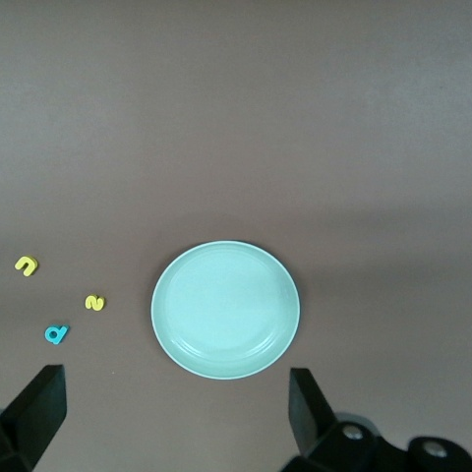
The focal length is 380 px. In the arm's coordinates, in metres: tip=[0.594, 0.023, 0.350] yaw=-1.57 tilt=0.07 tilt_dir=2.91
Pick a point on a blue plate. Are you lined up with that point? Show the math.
Blue plate: pixel (226, 300)
Going straight down, the gripper lands at: (199, 233)
Error right in the image ~ 0.036 m
Error up in the image ~ -0.093 m
Image right, in the arm's axes = (cos(yaw), sin(yaw)) = (cos(-1.57), sin(-1.57)) = (0.001, -1.000)
Image up, in the arm's axes = (-sin(yaw), cos(yaw)) = (1.000, 0.001)
Move = error right * image right + error up * image up = 0.036 * (0.001, -1.000) + (-0.093) * (1.000, 0.001) = (-0.093, -0.036) m
Goal = tip + move = (0.594, 0.023) + (-0.093, -0.036) = (0.501, -0.013) m
Length of the move = sqrt((-0.093)**2 + (-0.036)**2) = 0.100 m
Lined up (within 0.02 m)? 0.100 >= 0.02, so no
